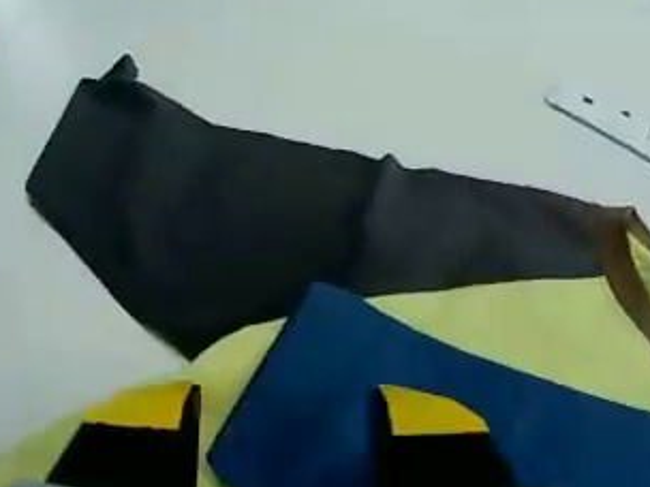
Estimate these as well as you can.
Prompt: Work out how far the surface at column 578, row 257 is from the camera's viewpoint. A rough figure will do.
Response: The camera is separated from the surface at column 578, row 257 by 20 cm.

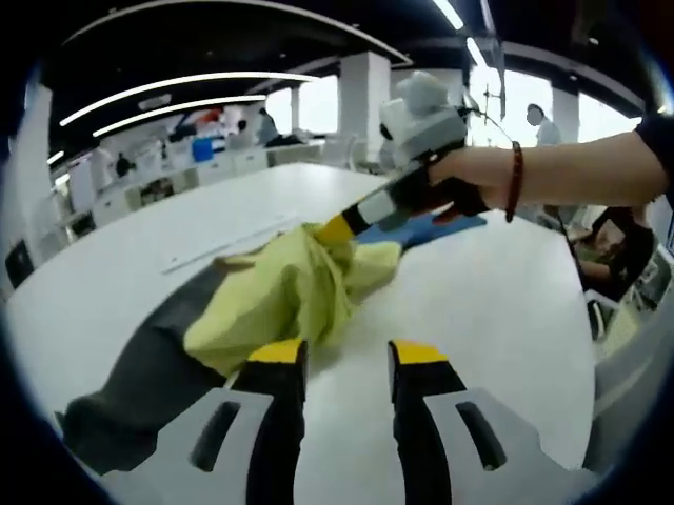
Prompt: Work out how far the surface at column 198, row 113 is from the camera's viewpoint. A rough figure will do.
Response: The camera is separated from the surface at column 198, row 113 by 399 cm.

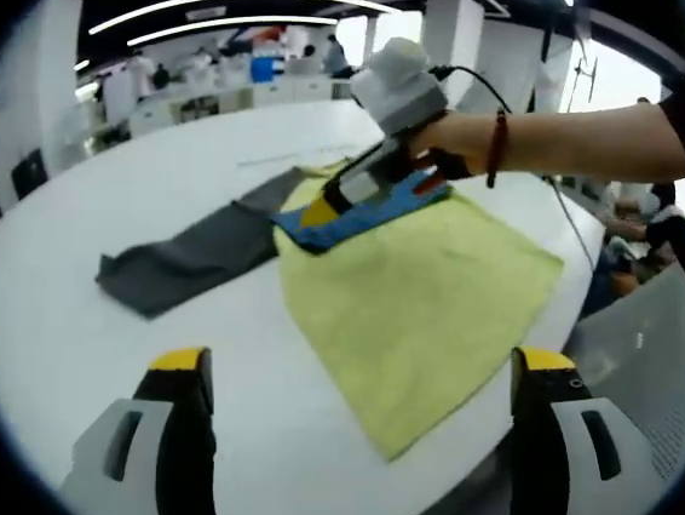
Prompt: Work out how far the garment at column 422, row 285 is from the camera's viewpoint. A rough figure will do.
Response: The camera is separated from the garment at column 422, row 285 by 26 cm.

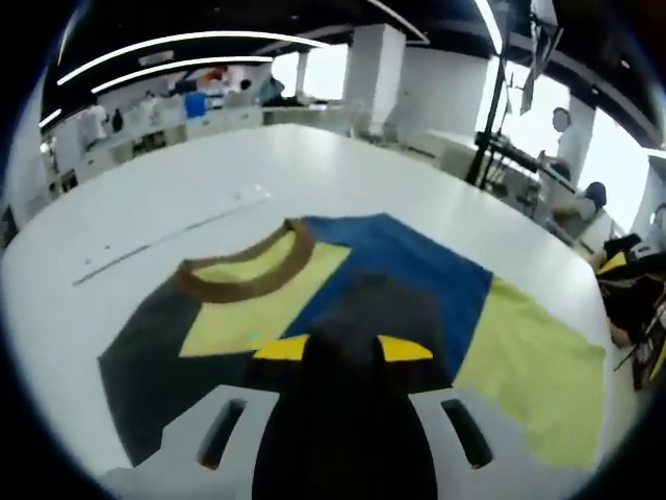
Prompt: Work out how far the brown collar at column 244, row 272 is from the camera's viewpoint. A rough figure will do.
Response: The camera is separated from the brown collar at column 244, row 272 by 16 cm.

